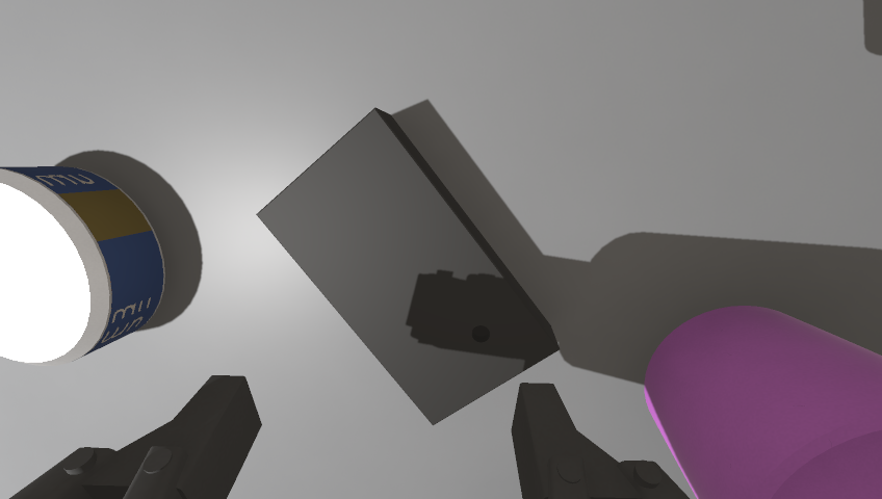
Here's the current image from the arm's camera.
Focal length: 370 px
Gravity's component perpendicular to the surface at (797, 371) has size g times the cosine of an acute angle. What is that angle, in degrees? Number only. 88
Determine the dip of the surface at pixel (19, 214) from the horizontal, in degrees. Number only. 0
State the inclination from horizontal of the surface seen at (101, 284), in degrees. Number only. 45
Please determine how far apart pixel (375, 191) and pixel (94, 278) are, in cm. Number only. 12
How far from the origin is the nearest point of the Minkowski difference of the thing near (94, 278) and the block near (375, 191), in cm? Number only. 6
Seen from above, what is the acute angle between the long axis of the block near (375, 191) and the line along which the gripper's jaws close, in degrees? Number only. 51
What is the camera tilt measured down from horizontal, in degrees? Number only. 75
